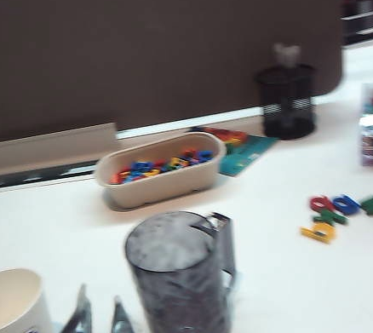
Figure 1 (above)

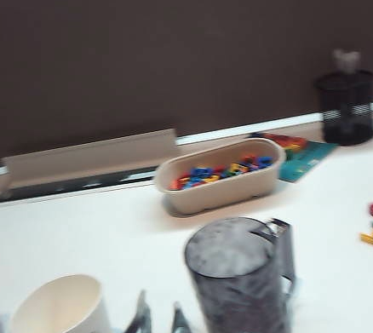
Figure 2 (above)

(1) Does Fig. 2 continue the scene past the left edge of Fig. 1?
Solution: Yes
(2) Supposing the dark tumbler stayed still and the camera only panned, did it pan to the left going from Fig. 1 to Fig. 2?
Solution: Yes
